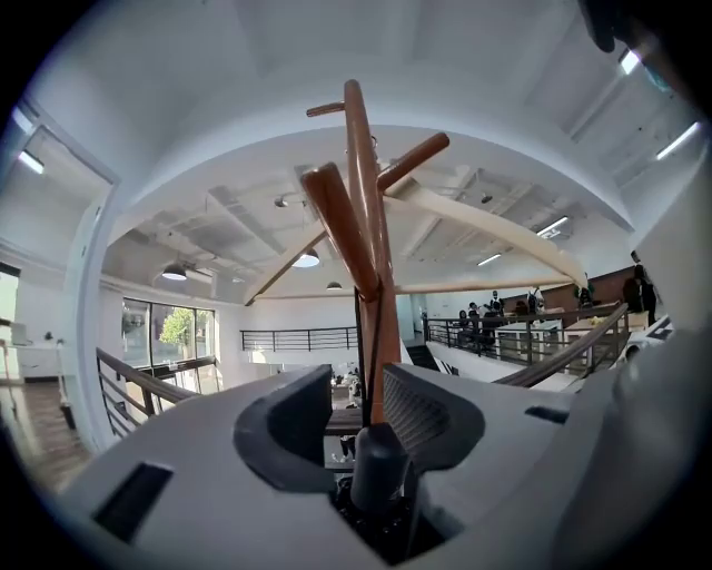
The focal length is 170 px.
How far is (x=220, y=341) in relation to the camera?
565.3cm

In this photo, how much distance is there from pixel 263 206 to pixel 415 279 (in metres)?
5.387

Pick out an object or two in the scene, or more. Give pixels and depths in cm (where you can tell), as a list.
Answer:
- umbrella (378, 473)
- thin black cord (359, 335)
- peg (339, 228): 9.8 cm

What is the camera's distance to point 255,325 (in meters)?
6.085

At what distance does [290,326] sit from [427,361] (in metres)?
5.269

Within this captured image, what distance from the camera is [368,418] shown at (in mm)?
120

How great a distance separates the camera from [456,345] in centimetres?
473.8

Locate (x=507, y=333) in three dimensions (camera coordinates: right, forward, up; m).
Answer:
(3.558, 3.131, -1.180)

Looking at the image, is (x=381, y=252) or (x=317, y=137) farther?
(x=317, y=137)

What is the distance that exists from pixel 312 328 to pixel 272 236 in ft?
11.805

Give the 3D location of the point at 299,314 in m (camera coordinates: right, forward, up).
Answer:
(-2.237, 6.219, -1.181)

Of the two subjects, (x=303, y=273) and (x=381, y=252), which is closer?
(x=381, y=252)

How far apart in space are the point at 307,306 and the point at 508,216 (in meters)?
7.252

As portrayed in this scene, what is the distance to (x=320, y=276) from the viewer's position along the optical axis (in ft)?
20.080

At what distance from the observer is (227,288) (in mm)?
4397

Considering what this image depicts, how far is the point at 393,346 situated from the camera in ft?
0.419

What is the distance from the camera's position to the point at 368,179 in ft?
0.491
